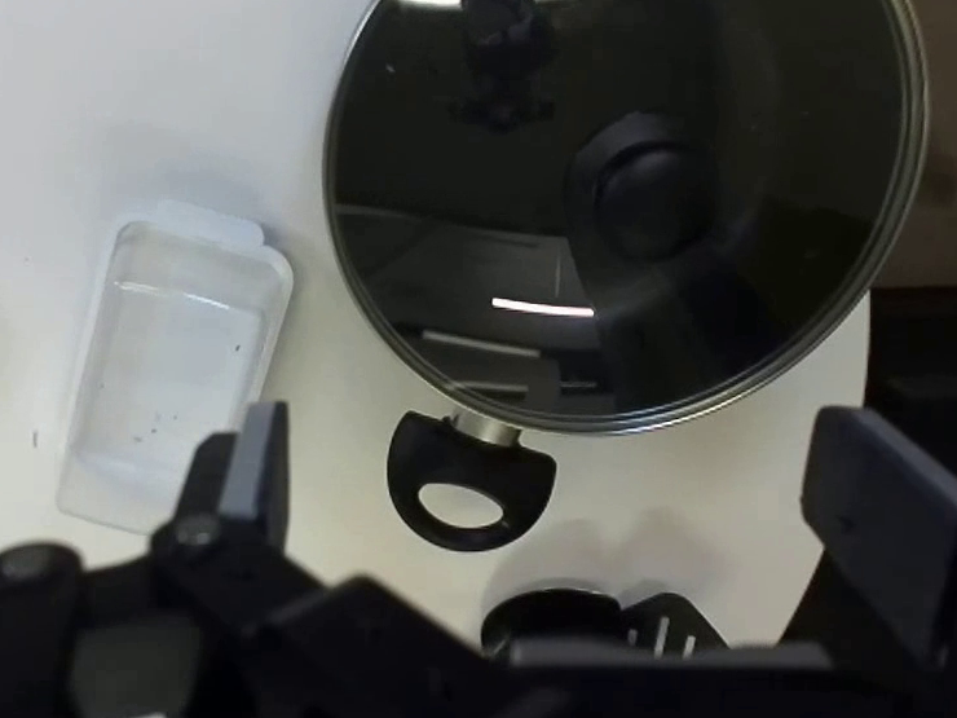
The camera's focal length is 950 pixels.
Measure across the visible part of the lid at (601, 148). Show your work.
Real span ≈ 24.2 cm
Endpoints: (325, 148), (925, 148)
Span in the image = 925 − 325 = 600 px
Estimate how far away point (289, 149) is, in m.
0.505
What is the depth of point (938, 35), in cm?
121.1
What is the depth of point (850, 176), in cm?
40.7
